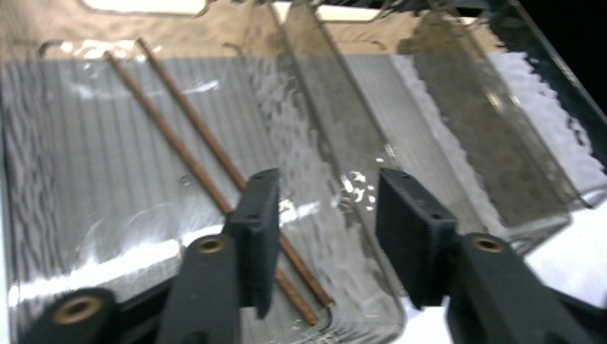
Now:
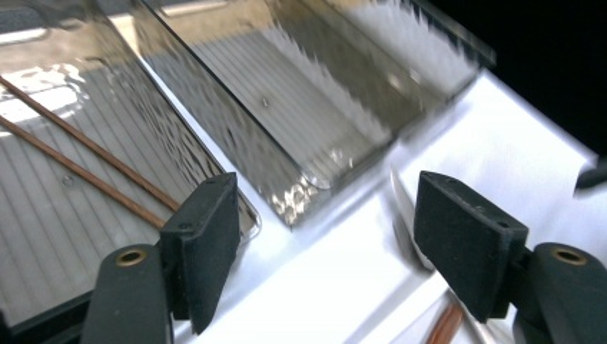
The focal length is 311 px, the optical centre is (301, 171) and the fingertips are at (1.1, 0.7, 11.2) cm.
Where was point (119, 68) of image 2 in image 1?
[255, 62]
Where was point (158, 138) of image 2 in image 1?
[277, 153]
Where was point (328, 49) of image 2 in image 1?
[455, 96]
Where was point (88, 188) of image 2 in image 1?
[203, 195]
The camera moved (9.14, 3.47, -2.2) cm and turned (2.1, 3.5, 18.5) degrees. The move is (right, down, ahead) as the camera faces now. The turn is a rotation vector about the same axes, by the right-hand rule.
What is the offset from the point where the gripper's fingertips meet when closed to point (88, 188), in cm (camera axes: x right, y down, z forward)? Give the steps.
Same point in image 1: (203, 195)
Lens distortion: small
Without the rotation = (203, 195) rotated by (-2.1, -3.5, -18.5) degrees = (196, 241)
Shift in x = 196 - 88 = 108 px
Pixels from centre = 196 - 301 = -105 px
Depth = (focal length × move right - pixels from centre × move ahead) / shift = (311 × 9.14 - (-105) × (-2.2)) / 108 = (2842.54 - 231) / 108 = 2611.54 / 108 = 24.2 cm
Right of the camera ≈ -16.8 cm
Down from the camera ≈ 1.3 cm
Offset = (right, down, depth) - fingertips = (-16.8, 1.3, 24.2) - (1.1, 0.7, 11.2) = (-17.9, 0.6, 13.0) cm
Between the fingers? no
